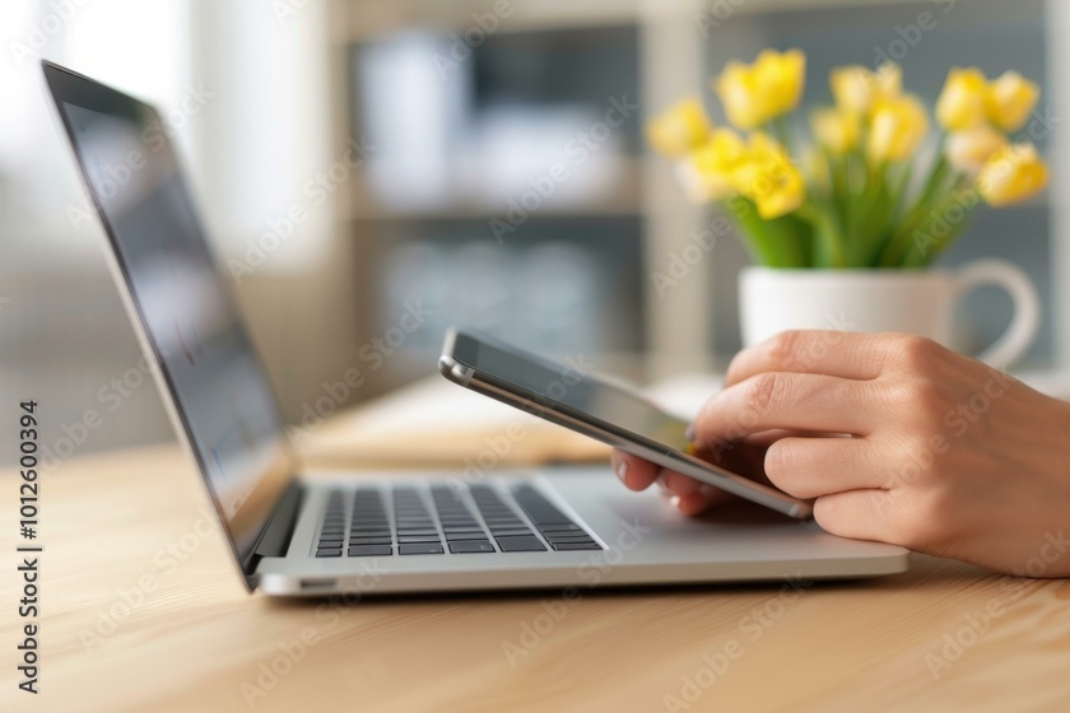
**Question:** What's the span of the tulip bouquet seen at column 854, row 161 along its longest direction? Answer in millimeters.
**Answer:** 208 millimeters

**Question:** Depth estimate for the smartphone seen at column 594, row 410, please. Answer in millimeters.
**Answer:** 662 millimeters

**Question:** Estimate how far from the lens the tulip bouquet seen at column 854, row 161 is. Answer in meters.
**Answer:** 0.938 meters

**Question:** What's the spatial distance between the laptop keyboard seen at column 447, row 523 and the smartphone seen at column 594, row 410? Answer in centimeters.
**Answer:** 6.9 centimeters

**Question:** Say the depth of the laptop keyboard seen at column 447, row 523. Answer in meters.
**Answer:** 0.647 meters

